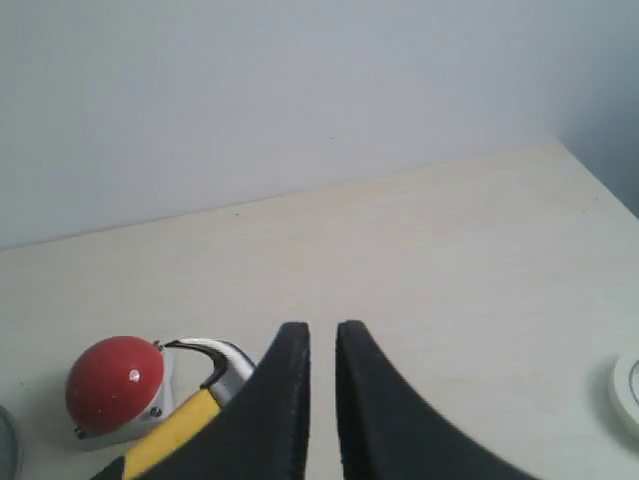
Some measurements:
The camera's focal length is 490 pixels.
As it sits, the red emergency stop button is 7.5 cm tall.
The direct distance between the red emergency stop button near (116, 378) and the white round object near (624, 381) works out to 44.3 cm.
